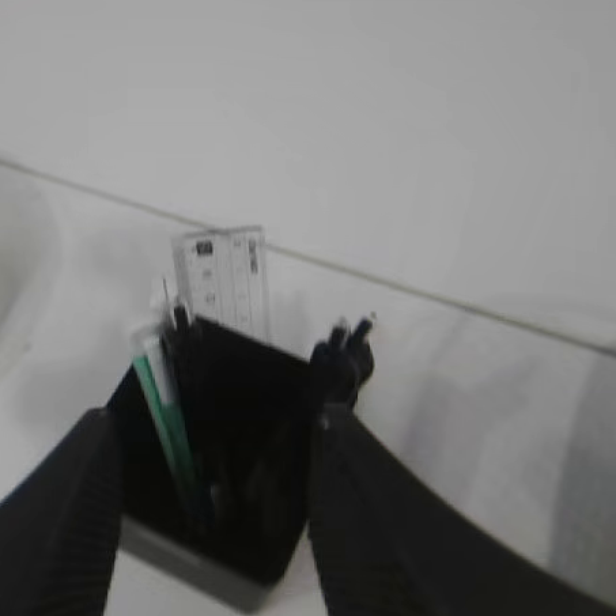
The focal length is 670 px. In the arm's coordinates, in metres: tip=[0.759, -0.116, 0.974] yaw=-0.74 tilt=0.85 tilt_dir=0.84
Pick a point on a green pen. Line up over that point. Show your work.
Green pen: at (163, 420)
Spot straight below the gripper: (209, 512)
Offset right in the picture: about -0.016 m
Offset up in the picture: about 0.028 m
Picture right, in the arm's axes = (cos(yaw), sin(yaw)) = (cos(-0.74), sin(-0.74)) = (0.738, -0.674)
Picture up, in the arm's axes = (-sin(yaw), cos(yaw)) = (0.674, 0.738)
Move = offset right * picture right + offset up * picture up = -0.016 * (0.738, -0.674) + 0.028 * (0.674, 0.738) = (0.007, 0.031) m
Target = tip + move = (0.759, -0.116) + (0.007, 0.031) = (0.766, -0.085) m
Distance to move = sqrt(0.007^2 + 0.031^2) = 0.032 m
Already lined up (within 0.02 m)? 0.032 >= 0.02, so no
